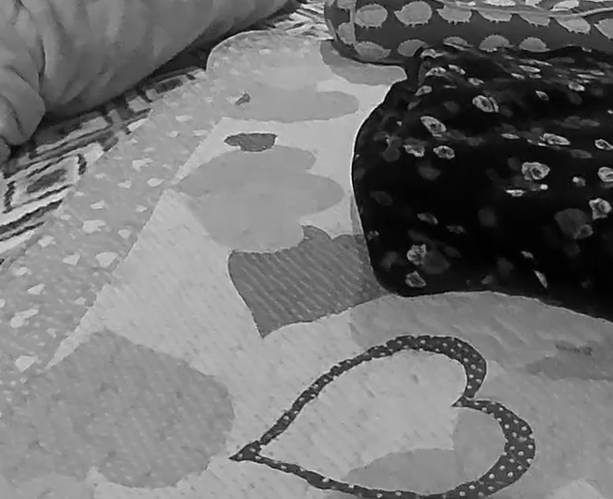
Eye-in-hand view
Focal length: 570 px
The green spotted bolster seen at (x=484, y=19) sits 25.9 in from the camera.
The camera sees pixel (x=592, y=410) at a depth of 9.8 in.
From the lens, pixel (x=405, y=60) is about 26.8 in away.
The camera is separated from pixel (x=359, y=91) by 24.5 in.
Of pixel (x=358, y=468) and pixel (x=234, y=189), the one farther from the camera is pixel (x=234, y=189).
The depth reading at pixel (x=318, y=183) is 17.4 in.
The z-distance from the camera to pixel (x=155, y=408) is 10.3 in.
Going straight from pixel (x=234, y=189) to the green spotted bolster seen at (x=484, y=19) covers 16.8 in.
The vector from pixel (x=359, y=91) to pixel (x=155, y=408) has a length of 18.1 in.
